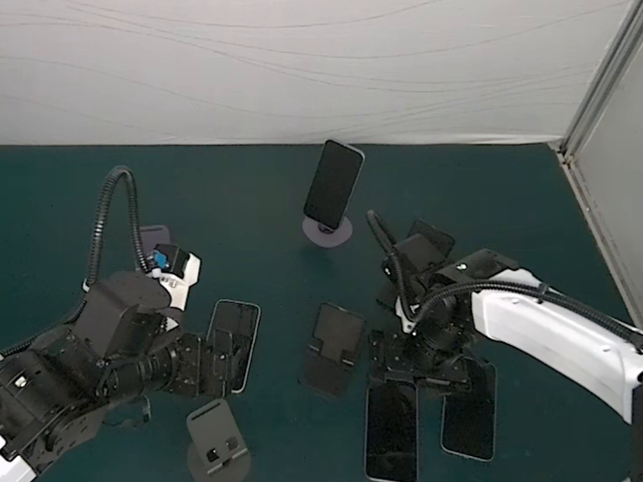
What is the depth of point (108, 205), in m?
0.525
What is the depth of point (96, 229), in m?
0.517
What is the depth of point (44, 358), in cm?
53.9
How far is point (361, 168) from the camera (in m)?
0.994
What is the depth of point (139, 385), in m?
0.576
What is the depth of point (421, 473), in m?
0.840
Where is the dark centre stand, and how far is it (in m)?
(331, 355), 0.915 m
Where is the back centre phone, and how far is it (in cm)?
(336, 174), 100.2 cm
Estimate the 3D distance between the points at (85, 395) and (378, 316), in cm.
61.3
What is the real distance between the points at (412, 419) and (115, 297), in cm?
54.7
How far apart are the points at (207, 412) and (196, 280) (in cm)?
22.5
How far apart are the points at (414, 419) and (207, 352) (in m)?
0.413
